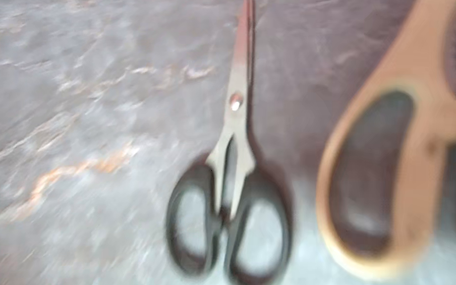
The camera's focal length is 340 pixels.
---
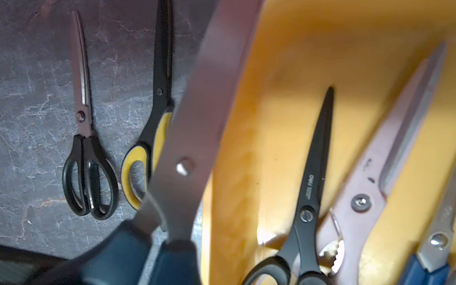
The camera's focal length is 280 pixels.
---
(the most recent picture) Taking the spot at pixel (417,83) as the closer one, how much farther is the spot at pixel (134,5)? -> 5.6 cm
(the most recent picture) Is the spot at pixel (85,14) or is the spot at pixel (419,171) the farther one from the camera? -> The spot at pixel (85,14)
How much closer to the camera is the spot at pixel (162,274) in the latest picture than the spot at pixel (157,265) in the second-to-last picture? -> 9.8 cm
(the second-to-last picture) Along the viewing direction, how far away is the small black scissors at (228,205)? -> 15.8 cm
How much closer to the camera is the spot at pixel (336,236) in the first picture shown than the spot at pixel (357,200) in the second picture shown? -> 4.0 cm
